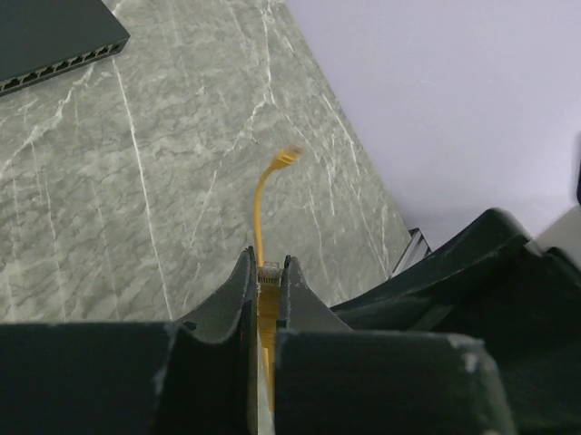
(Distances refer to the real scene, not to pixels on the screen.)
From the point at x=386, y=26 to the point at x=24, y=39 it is 0.50 meters.
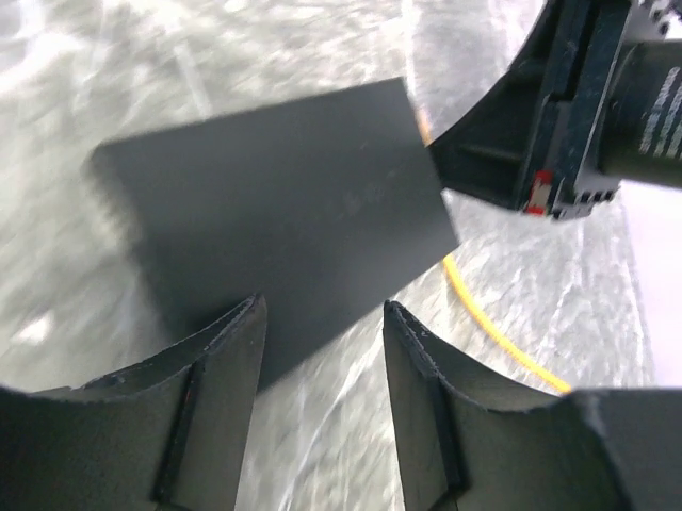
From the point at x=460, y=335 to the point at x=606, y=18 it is 0.19 meters.
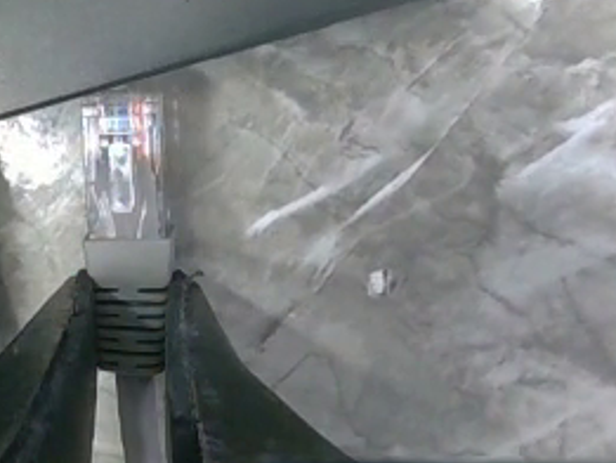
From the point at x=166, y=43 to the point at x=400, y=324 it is 0.06 meters.
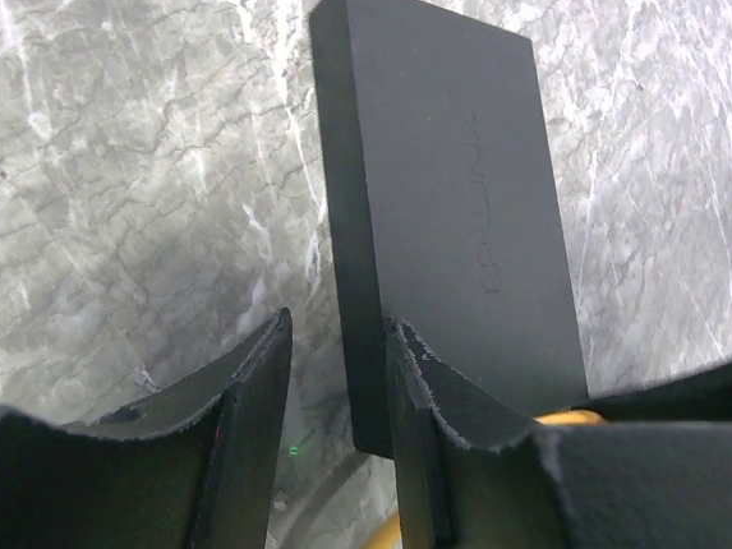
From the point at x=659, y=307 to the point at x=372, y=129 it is 0.23 meters.
